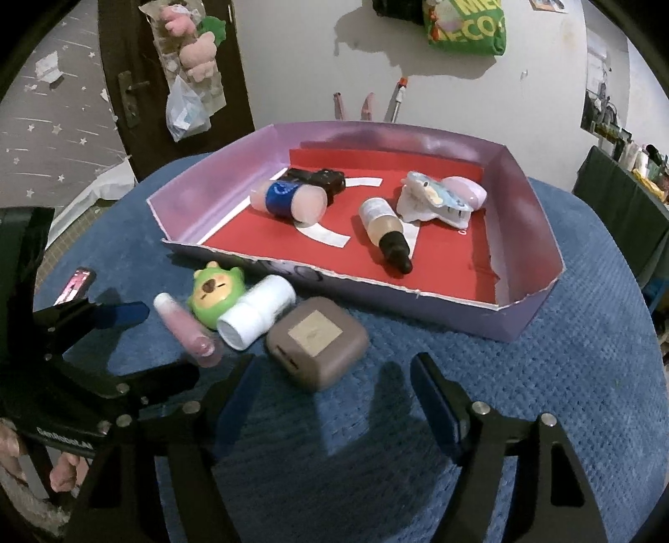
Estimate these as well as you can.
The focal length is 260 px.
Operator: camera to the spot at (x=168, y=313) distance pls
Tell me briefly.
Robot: The spot at (x=168, y=313) lies at roughly 15.7 centimetres from the camera.
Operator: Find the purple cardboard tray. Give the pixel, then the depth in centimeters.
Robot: (x=531, y=234), 13.1 centimetres
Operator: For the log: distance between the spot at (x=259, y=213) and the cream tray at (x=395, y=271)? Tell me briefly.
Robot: I don't see the cream tray anywhere in the frame.
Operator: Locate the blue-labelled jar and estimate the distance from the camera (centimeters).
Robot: (x=289, y=200), 21.8 centimetres
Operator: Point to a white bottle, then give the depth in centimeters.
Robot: (x=255, y=318), 13.6 centimetres
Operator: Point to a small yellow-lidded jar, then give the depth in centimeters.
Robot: I can't spot any small yellow-lidded jar.
